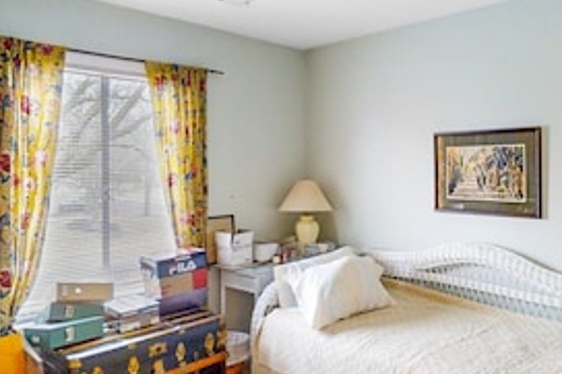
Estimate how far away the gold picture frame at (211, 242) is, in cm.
377.3
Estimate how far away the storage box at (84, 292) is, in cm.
296.9
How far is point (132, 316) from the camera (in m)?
3.010
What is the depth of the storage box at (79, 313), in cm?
284.2
